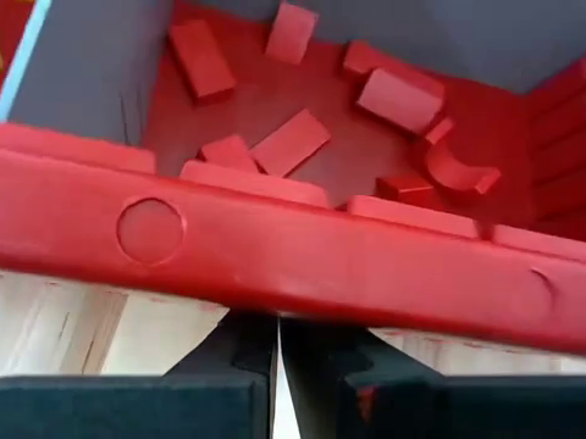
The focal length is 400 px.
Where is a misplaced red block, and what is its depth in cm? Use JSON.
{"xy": [296, 18], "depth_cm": 28.3}
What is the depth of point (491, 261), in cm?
6.3
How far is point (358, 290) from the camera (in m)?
0.06
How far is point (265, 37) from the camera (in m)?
0.30
